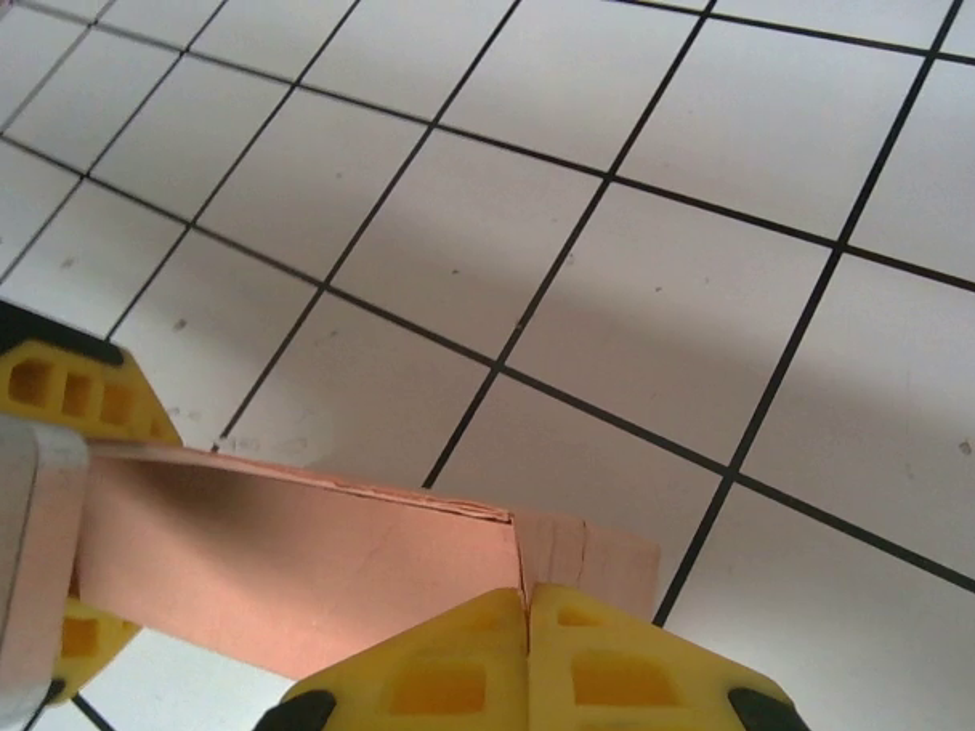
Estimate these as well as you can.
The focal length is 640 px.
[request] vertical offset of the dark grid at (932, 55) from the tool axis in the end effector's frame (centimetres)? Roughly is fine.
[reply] Approximately 8 cm up.
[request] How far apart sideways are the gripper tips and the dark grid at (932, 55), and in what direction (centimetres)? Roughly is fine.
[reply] That's 17 cm to the right.
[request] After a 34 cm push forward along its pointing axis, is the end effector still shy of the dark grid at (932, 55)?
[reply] No
